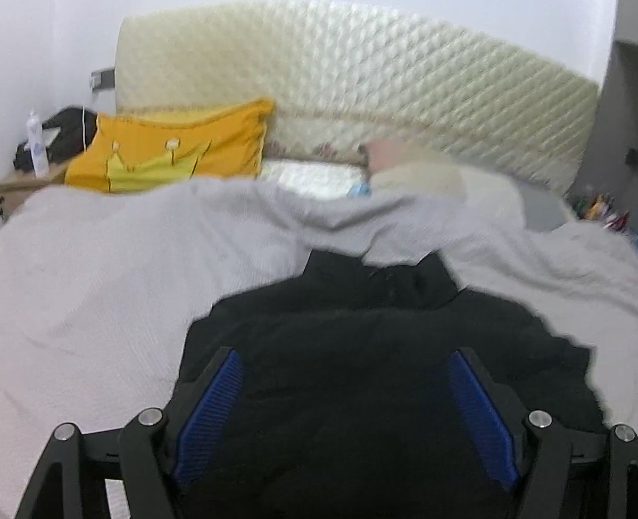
The z-distance from the camera to the point at [408, 220] is 578 millimetres.
The point at [256, 147] has a depth from the camera of 831 millimetres.
Between the point at [382, 8] and the point at [290, 263], the lens is nearest to the point at [290, 263].
Judging by eye, the point at [118, 53] is 784 millimetres from the camera.
The z-distance from the camera to the point at [350, 21] is 755 millimetres.
In this image, the depth of the point at [139, 312] is roughly 388 millimetres.
